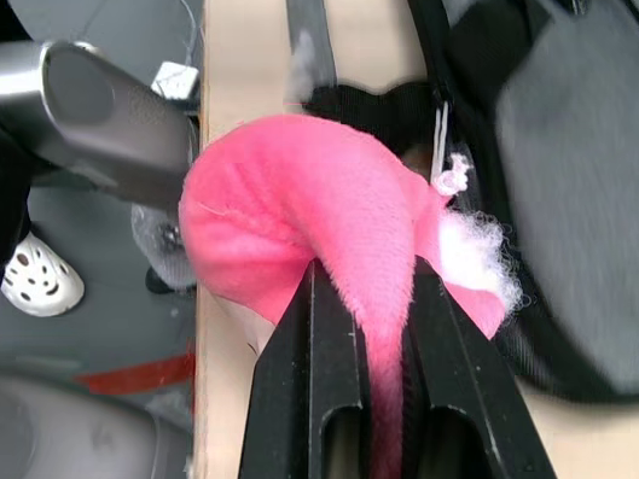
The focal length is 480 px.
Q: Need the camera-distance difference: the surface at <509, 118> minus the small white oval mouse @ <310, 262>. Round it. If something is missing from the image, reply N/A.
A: N/A
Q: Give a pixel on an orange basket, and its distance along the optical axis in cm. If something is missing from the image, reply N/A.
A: N/A
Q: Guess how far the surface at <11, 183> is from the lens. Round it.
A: roughly 28 centimeters
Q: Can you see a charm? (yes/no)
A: yes
